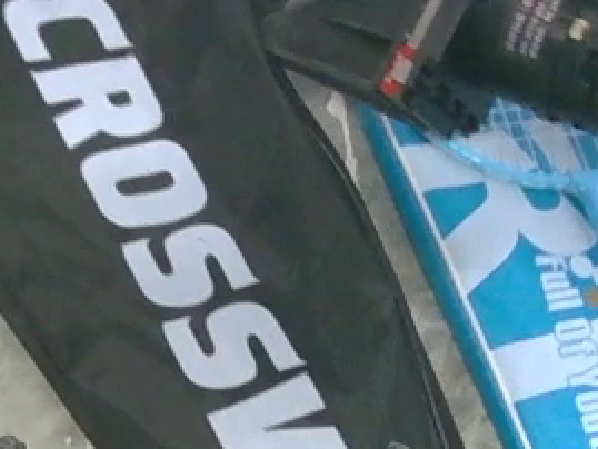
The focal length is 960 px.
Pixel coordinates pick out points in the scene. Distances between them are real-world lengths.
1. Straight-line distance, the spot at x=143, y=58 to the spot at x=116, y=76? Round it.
Approximately 2 cm.
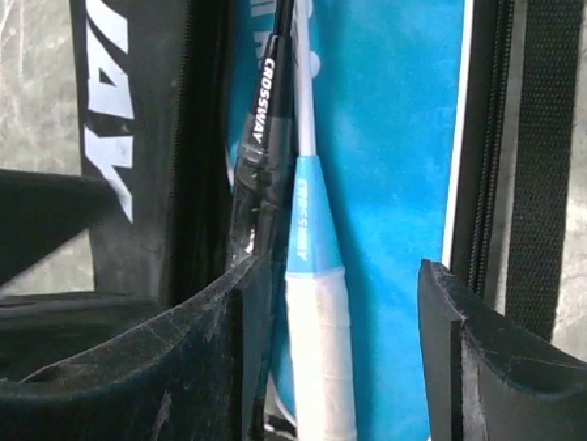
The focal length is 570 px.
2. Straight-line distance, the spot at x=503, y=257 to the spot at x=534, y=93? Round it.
Approximately 6 cm.
